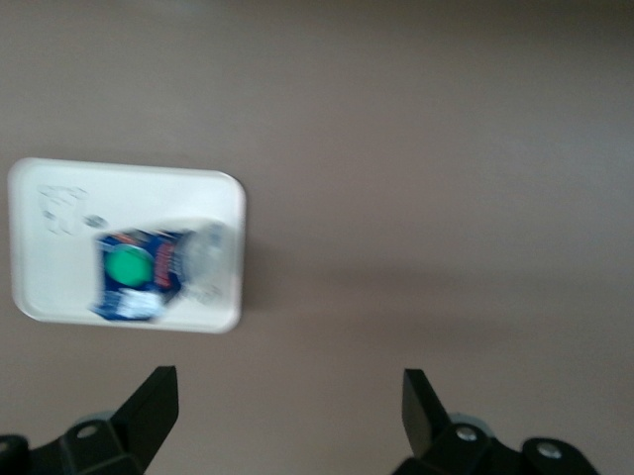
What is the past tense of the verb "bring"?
Brought
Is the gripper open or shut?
The gripper is open.
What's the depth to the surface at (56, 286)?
53.0 cm.
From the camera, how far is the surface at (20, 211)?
51.6 cm.
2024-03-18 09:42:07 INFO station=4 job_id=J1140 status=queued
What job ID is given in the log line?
The job ID is J1140.
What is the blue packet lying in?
The blue packet is lying in a white tray.
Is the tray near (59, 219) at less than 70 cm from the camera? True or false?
True.
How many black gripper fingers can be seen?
Two black gripper fingers can be seen.
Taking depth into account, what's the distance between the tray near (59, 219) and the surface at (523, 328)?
66.0 cm.
